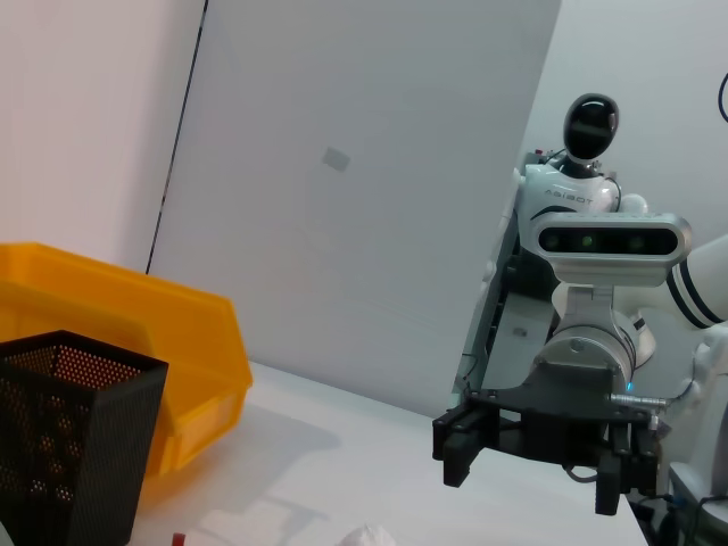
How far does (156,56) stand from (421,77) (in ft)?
0.995

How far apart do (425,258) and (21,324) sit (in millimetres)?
478

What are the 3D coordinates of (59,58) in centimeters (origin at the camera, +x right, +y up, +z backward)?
(-27.4, 20.1, -64.7)

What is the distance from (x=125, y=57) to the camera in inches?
29.11

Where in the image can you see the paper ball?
(366, 535)

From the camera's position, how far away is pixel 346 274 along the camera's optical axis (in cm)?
83.7

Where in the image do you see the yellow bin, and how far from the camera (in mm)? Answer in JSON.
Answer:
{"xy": [137, 341], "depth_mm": 430}

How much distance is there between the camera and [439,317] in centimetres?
82.0

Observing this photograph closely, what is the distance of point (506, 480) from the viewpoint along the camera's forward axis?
2.192 ft

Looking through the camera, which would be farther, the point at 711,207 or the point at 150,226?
the point at 711,207

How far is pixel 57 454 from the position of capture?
1.109ft

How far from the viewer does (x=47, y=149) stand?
662mm

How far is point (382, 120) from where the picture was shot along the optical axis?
823 mm

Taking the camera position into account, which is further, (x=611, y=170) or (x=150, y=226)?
(x=611, y=170)

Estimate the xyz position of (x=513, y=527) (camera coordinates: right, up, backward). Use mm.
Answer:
(127, -205, -567)

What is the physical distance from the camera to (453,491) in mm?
607

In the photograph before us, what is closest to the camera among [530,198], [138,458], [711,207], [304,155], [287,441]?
[138,458]

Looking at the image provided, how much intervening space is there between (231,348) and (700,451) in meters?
2.478

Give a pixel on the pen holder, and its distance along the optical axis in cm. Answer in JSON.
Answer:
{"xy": [68, 444], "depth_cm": 33.5}

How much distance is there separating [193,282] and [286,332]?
0.134 m
